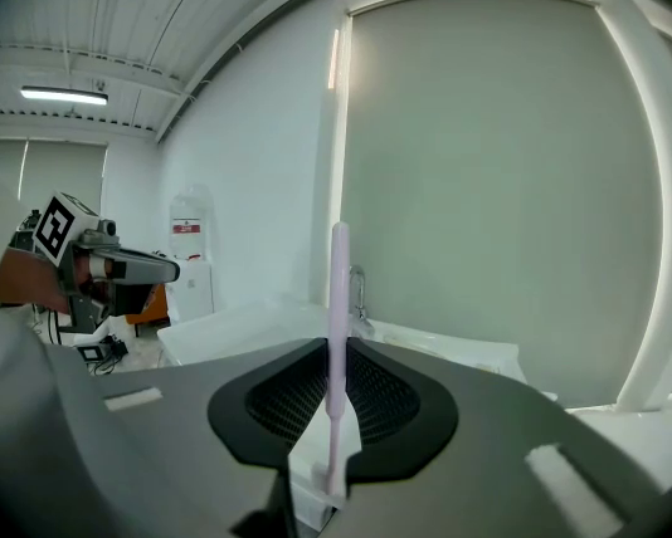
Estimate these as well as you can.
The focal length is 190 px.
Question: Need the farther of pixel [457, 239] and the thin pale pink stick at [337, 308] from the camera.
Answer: Pixel [457, 239].

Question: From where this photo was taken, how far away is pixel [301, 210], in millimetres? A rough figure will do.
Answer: Around 740 mm.

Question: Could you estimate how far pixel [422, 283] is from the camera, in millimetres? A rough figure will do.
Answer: Around 683 mm.

